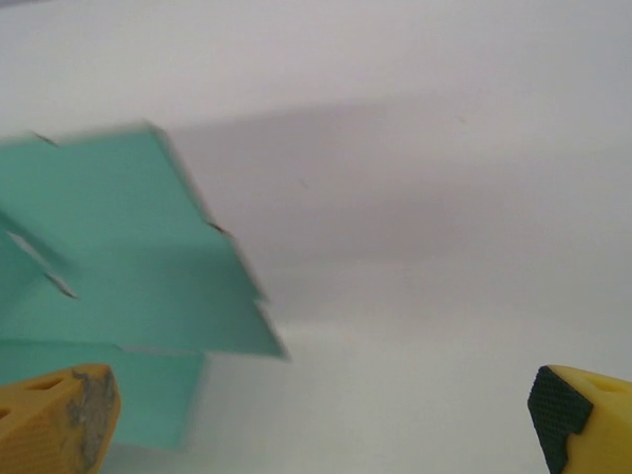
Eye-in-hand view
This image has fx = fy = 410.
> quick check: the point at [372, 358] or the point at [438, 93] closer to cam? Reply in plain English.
The nearer one is the point at [372, 358].
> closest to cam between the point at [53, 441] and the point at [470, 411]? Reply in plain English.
The point at [53, 441] is closer to the camera.
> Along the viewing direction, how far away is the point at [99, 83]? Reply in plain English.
0.388 metres, roughly.
